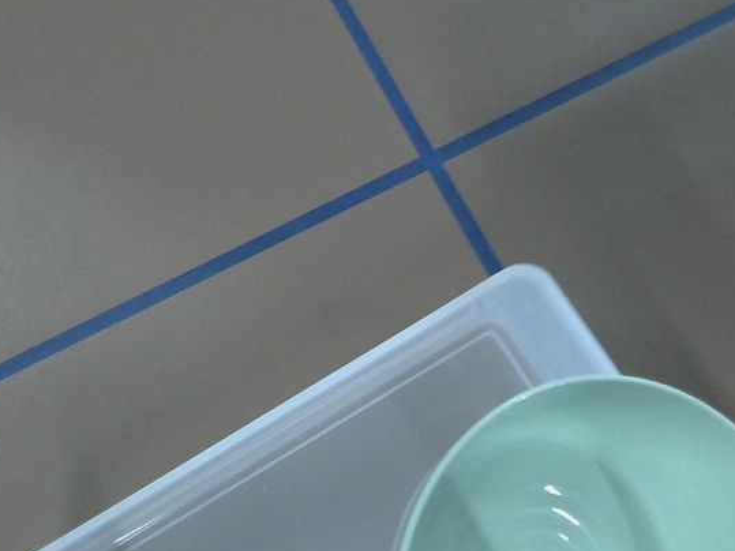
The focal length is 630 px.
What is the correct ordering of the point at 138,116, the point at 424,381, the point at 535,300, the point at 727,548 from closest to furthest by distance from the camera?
the point at 727,548 → the point at 535,300 → the point at 424,381 → the point at 138,116

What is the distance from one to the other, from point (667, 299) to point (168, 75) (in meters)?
0.338

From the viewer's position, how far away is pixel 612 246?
1.228ft

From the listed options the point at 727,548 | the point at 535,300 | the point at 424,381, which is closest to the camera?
the point at 727,548

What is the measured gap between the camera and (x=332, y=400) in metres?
0.360

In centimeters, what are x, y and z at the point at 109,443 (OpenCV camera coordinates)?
(-15.1, 9.9, 36.8)

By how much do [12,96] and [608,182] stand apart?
38.7cm

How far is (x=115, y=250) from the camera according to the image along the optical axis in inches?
15.41

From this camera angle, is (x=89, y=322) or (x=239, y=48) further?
(x=239, y=48)

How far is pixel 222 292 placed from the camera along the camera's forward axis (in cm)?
38.2

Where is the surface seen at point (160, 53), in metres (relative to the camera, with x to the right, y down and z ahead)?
(-0.137, -0.147, 0.417)

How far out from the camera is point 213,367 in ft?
1.225

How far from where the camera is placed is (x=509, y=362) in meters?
0.363

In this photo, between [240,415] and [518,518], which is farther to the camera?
[240,415]

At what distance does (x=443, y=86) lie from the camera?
0.401 meters

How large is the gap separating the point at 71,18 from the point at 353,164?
0.729 ft

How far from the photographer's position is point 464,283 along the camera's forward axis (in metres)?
0.375

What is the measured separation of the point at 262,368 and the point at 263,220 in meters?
0.091

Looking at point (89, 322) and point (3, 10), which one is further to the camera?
point (3, 10)

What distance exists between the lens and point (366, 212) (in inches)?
15.24

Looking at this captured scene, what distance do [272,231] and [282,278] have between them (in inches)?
1.22

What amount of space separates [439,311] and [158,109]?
22.4cm

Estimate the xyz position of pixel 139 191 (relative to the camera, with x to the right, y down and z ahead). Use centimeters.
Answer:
(-14.4, -5.3, 39.8)
